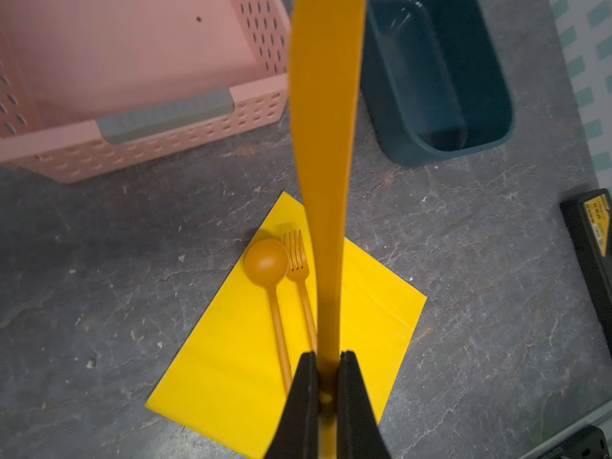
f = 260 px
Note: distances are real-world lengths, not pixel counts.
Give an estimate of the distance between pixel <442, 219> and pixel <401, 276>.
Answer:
Approximately 9.2 cm.
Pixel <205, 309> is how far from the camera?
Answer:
23.9 cm from the camera.
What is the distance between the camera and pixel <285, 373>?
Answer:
Roughly 24.2 cm from the viewpoint.
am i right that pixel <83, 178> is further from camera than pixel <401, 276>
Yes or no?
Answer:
No.
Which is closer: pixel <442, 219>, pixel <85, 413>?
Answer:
It looks like pixel <85, 413> is nearer.
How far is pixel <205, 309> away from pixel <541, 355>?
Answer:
roughly 42.5 cm
